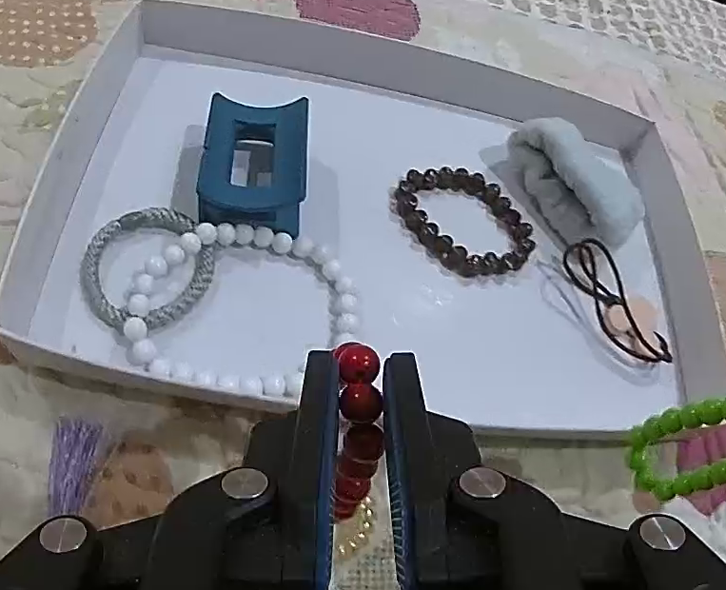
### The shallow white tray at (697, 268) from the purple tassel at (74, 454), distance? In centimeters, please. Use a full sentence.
Measured in 3D, the distance from the shallow white tray at (697, 268) to the purple tassel at (74, 454) is 33.0 cm.

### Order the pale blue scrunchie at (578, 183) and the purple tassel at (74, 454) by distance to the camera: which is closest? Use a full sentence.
Of the pale blue scrunchie at (578, 183) and the purple tassel at (74, 454), the shallower in depth is the purple tassel.

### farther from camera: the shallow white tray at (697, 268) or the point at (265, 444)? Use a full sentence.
Depth comparison of the shallow white tray at (697, 268) and the point at (265, 444): the farther is the shallow white tray at (697, 268).

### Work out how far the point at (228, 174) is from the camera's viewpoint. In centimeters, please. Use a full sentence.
In this image, the depth of the point at (228, 174) is roughly 25.2 cm.

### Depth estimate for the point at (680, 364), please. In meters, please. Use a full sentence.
From where the picture was taken, the point at (680, 364) is about 0.297 m away.

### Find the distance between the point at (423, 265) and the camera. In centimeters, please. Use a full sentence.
The point at (423, 265) is at a depth of 28.5 cm.

